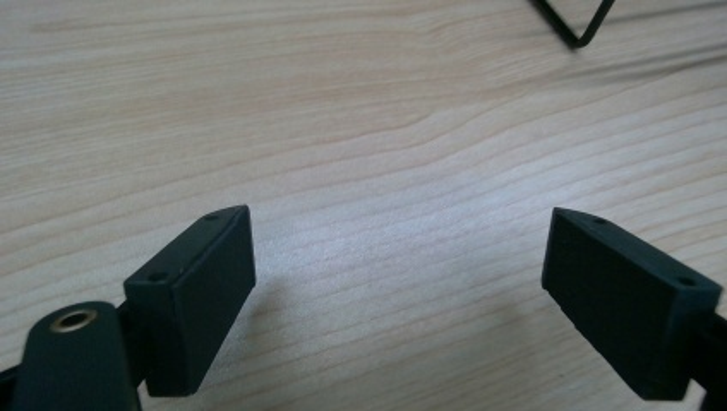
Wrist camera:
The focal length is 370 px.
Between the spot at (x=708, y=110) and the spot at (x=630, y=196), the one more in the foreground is the spot at (x=630, y=196).
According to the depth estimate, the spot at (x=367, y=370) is 4 inches from the camera.
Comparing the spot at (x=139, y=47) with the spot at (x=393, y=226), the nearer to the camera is the spot at (x=393, y=226).
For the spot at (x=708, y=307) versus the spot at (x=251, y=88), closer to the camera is the spot at (x=708, y=307).
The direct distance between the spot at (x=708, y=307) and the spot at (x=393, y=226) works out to 3 inches.
